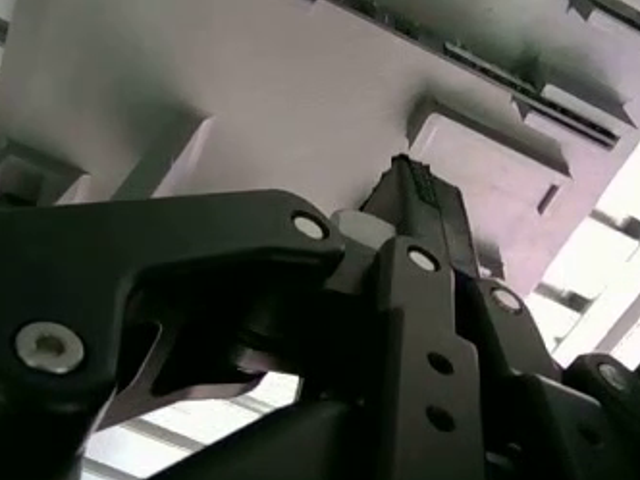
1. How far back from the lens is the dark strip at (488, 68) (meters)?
It's 0.246 m away.
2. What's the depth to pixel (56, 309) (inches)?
3.2 in from the camera.
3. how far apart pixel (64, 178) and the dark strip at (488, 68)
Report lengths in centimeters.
15.9 cm or so.
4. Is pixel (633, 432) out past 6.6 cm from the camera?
Yes
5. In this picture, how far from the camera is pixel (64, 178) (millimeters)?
Approximately 289 mm.
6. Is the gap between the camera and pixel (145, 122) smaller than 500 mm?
Yes
